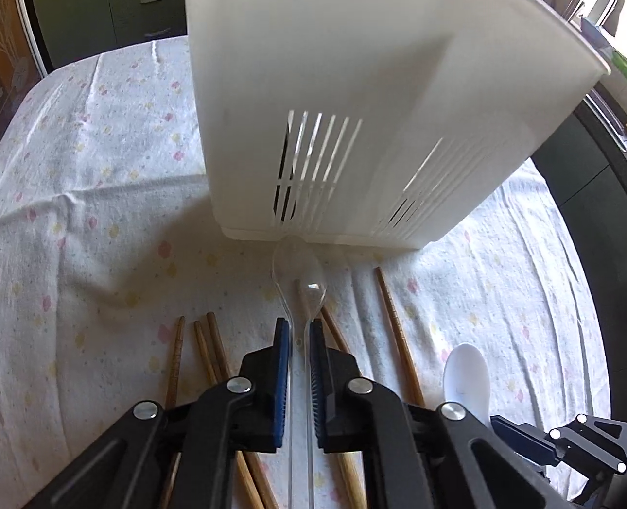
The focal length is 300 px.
Find the distance between point (429, 313) and the camera.
(A) 17.0 cm (B) 32.2 cm
(A)
quick q: point (426, 330) farther from cam than point (445, 152)?
(A) Yes (B) No
(A)
Compare the depth of point (482, 327) and point (347, 185). Which is farther?
(A) point (482, 327) (B) point (347, 185)
(A)
Point (195, 243) from point (429, 313), distance?
(A) 69.5 cm (B) 6.6 cm (C) 14.4 cm (D) 31.6 cm
(C)
How far from the camera would you say point (108, 354) is?
(A) 22.0 cm (B) 12.4 cm
(B)
So how far away from us is point (195, 243) in this picture?
(A) 33.9 cm (B) 16.0 cm (C) 152.7 cm (D) 71.9 cm
(B)
how far between point (445, 152) and point (426, 330)
(A) 19.2 cm (B) 5.9 cm (C) 10.7 cm
(C)
